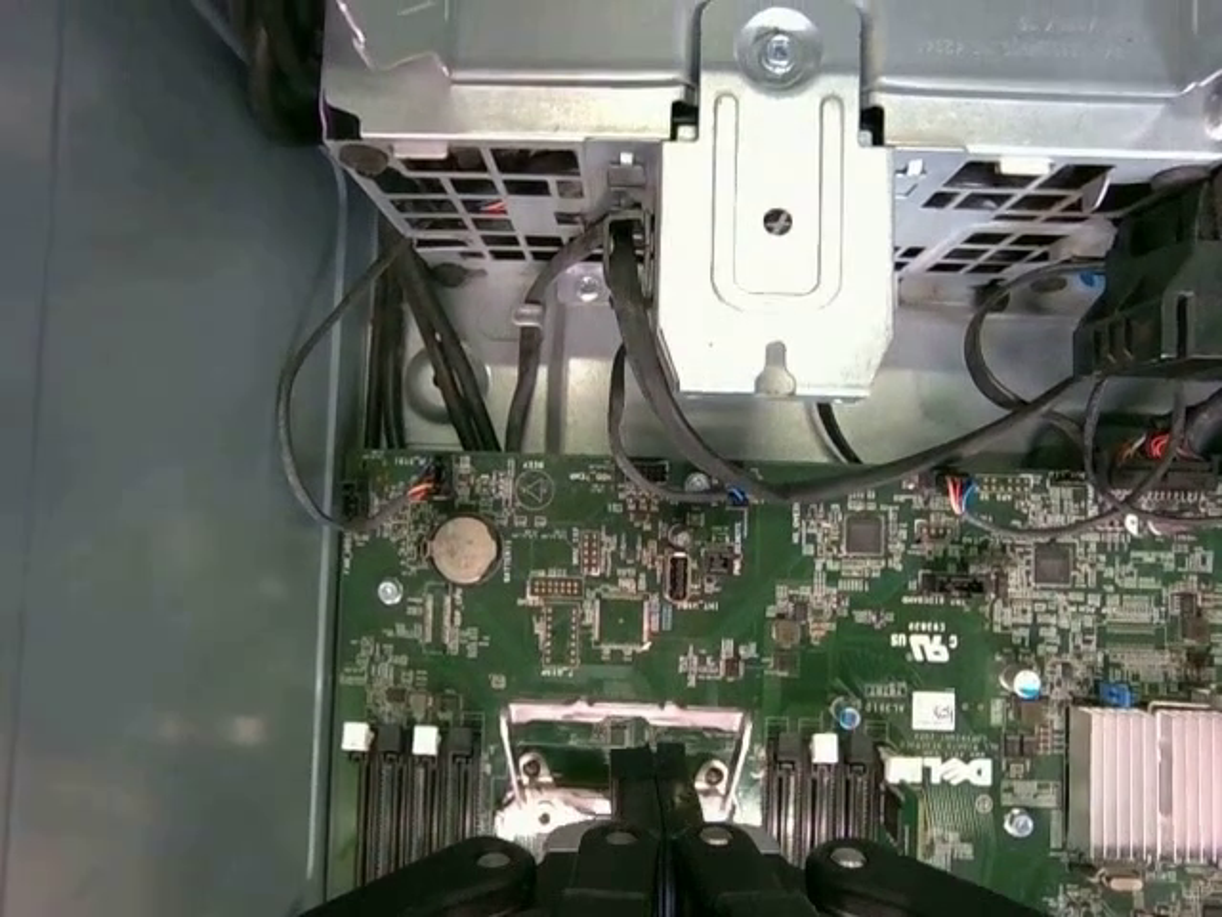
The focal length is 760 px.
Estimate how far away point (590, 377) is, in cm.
25.1
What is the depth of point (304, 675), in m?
0.220
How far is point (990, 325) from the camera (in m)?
0.250
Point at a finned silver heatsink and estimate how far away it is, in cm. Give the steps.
Location: (1146, 774)
Edge pixels: (1143, 711), (1143, 862)
Apparent size = 862 - 711 = 151 px
Physical size ~ 4.4 cm
Distance from the camera = focal length * physical size / apparent size = 760 * 4.4 / 151 = 22.1 cm
